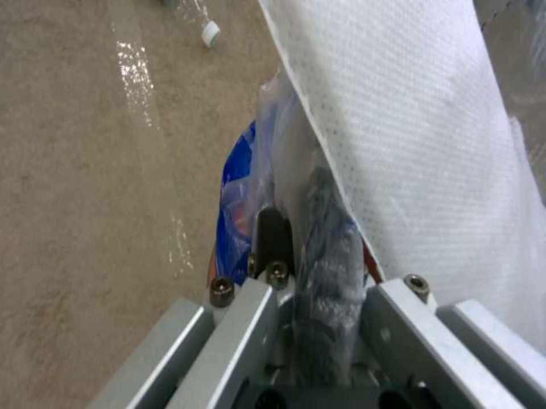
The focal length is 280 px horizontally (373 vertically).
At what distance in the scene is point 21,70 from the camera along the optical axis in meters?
0.38

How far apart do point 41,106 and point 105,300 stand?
221 mm

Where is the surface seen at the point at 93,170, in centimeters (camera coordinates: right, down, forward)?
(-25.1, -3.5, 38.6)

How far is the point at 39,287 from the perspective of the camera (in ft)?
1.08

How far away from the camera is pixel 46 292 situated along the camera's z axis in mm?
331

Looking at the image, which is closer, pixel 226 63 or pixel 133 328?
pixel 133 328

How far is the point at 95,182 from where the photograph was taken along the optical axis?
0.38 m

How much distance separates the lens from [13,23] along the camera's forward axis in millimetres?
394

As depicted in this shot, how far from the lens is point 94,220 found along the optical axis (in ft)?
1.22

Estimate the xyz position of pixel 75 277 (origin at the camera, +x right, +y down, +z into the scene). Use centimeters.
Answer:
(-24.8, 6.9, 34.6)

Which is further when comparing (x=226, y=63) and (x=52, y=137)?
(x=226, y=63)

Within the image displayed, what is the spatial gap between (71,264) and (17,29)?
269mm

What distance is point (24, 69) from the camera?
1.257 feet

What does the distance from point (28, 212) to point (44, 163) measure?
0.05 metres

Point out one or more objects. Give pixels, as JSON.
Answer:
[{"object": "thin clear bag", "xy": [267, 165]}]

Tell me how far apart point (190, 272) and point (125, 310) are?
8.9 cm

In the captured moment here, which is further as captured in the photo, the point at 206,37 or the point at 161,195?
the point at 206,37

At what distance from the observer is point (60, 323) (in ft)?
1.08
